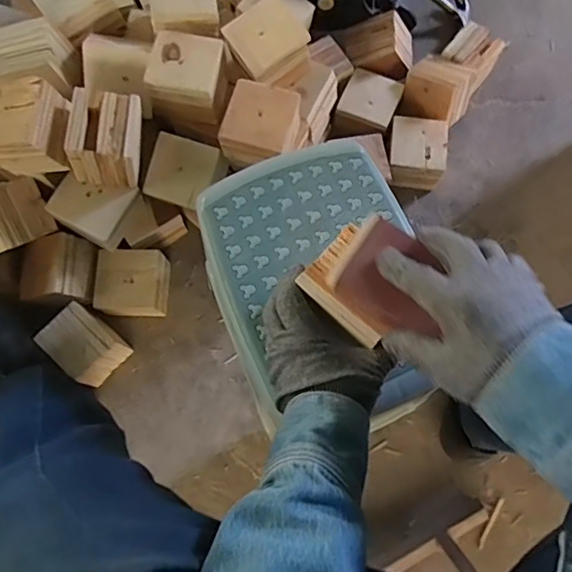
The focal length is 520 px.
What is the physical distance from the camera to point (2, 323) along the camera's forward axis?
2.538 feet

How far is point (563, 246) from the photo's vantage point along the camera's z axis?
894 millimetres

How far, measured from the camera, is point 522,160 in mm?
927

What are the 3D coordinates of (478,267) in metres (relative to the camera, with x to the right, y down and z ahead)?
(0.144, -0.014, 0.383)

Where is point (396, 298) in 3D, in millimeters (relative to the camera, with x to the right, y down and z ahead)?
(90, 10, 421)

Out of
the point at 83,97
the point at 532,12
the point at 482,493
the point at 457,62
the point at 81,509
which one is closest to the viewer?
the point at 81,509

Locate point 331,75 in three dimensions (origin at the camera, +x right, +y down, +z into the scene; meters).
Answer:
(0.071, -0.327, 0.796)

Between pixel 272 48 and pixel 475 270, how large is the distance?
499mm

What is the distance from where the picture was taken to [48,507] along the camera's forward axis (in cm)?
34.3

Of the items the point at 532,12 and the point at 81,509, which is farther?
the point at 532,12

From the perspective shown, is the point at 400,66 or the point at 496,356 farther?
the point at 400,66

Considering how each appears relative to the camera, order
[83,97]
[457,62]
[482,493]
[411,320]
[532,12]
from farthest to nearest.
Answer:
1. [532,12]
2. [457,62]
3. [482,493]
4. [83,97]
5. [411,320]

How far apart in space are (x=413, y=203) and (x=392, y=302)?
0.562 m

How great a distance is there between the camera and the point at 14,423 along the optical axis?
52.8 centimetres

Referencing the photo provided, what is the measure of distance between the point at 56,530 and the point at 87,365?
1.550ft

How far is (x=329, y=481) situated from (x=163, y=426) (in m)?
0.512

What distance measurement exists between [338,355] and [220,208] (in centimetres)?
23.5

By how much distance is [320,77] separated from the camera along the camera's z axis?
0.791 meters

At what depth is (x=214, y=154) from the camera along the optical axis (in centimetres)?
75.5

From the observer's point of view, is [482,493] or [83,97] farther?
[482,493]

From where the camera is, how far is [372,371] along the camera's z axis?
17.75 inches

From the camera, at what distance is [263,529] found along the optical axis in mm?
355

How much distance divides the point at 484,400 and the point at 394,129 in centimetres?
60.8
